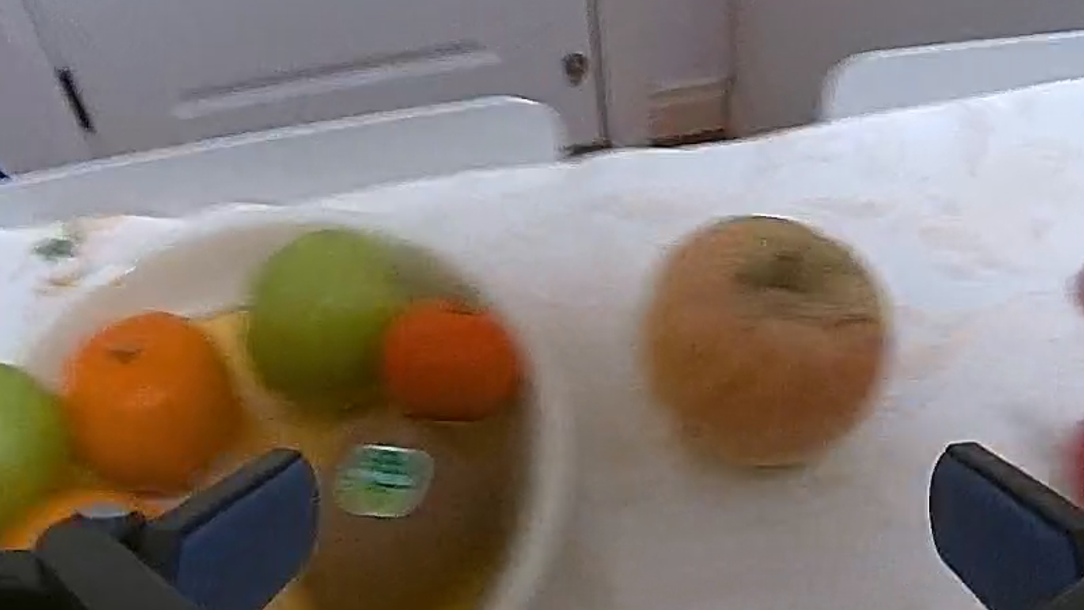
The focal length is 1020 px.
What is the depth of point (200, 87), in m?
1.346
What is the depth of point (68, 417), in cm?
26.5
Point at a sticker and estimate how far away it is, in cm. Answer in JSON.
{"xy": [382, 481], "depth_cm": 25.2}
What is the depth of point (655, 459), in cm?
30.3
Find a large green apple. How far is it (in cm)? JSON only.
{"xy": [330, 292], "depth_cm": 28.9}
